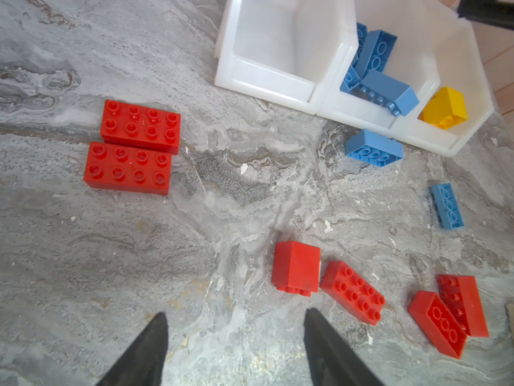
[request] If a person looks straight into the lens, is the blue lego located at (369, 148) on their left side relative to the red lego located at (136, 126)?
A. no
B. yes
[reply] B. yes
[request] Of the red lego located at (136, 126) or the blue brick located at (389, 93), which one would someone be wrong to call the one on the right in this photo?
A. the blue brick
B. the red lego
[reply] B. the red lego
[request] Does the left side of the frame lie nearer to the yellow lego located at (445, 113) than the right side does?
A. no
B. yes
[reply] A. no
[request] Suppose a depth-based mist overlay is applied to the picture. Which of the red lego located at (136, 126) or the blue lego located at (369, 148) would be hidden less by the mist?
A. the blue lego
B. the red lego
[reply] B. the red lego
